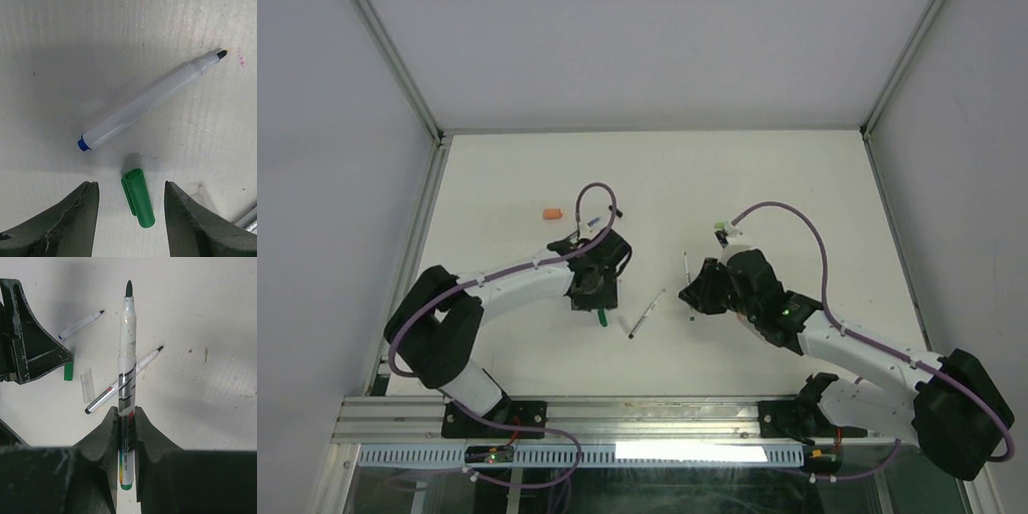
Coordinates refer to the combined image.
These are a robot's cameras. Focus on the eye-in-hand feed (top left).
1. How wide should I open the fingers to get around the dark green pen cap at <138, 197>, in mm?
15mm
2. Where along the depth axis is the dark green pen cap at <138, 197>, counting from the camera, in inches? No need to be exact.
6in
